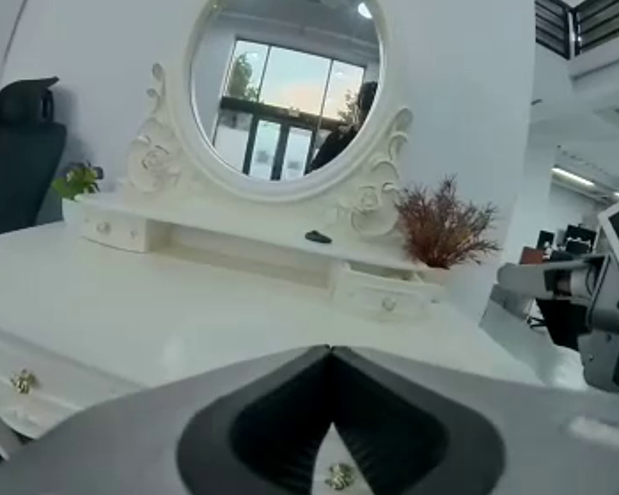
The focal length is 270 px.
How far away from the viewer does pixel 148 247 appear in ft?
1.678

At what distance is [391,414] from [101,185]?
0.829m

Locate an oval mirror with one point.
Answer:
[289, 102]

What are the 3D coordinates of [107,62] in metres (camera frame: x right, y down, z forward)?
(-0.593, -0.507, 0.559)

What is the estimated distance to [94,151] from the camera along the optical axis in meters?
0.616

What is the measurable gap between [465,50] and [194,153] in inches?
28.66

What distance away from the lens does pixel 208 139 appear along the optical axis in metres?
0.575

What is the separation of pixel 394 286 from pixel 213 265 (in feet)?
1.174

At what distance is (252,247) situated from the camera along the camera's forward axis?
604mm

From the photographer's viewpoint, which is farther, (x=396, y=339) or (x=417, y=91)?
(x=417, y=91)

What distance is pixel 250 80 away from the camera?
21.68 inches

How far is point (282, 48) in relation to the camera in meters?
0.530

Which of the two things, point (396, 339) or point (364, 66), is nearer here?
point (396, 339)

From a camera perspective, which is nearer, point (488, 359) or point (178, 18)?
point (488, 359)

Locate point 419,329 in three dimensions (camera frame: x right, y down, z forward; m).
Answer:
(0.191, 0.147, 0.447)

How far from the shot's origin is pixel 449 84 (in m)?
0.538

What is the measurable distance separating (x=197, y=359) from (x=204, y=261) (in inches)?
11.69

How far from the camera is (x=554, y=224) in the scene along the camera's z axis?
9.272ft
